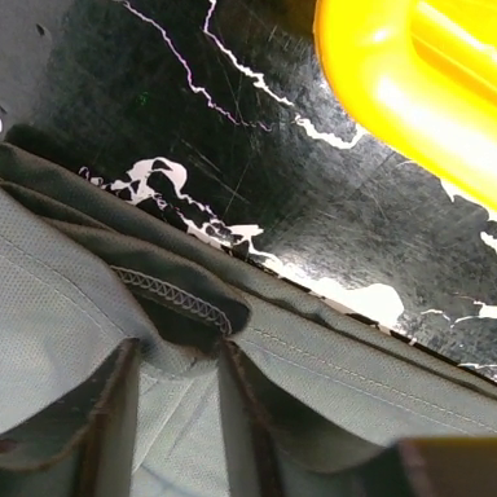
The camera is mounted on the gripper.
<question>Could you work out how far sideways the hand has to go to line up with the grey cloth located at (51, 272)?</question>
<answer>About 3.8 cm left, I think.</answer>
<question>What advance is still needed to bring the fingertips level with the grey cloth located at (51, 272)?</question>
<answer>2.0 cm or so.</answer>
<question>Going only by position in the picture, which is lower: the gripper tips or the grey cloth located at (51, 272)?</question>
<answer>The gripper tips are lower in the picture.</answer>
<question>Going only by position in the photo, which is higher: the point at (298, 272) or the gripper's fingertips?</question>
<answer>In the photo, the point at (298, 272) appears higher than the gripper's fingertips.</answer>
